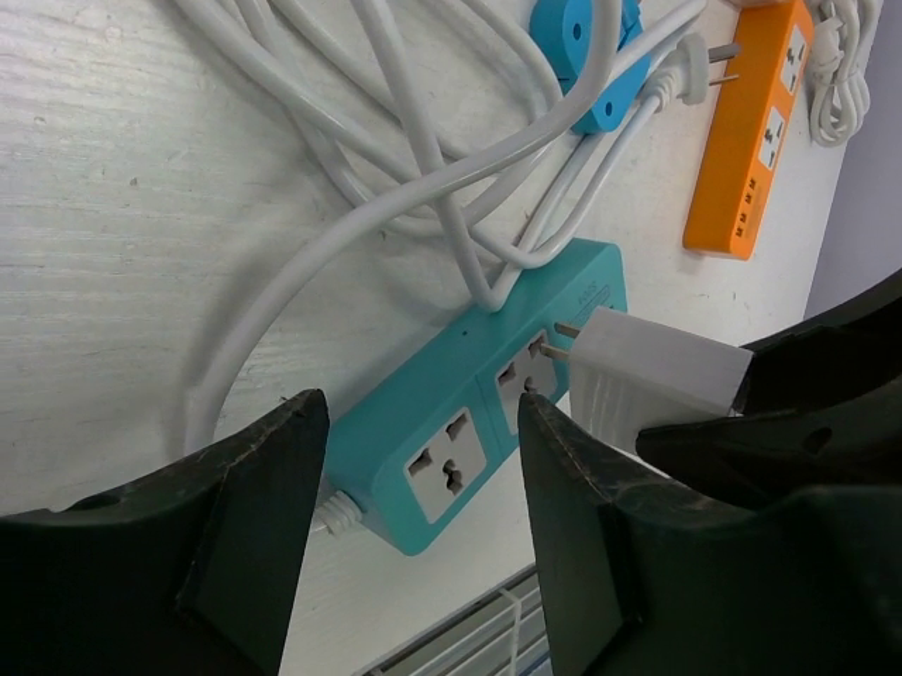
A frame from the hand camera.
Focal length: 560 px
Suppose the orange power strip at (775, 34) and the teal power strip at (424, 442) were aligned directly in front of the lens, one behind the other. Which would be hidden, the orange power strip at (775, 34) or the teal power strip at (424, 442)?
The orange power strip.
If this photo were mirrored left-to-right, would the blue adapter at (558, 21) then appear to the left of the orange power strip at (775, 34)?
No.
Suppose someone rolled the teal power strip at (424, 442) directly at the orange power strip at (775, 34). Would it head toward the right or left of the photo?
Right.
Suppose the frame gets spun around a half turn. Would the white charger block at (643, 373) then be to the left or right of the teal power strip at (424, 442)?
Left.
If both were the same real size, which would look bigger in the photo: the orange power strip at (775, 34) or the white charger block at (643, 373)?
The white charger block.
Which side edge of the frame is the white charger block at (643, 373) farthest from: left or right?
Left.
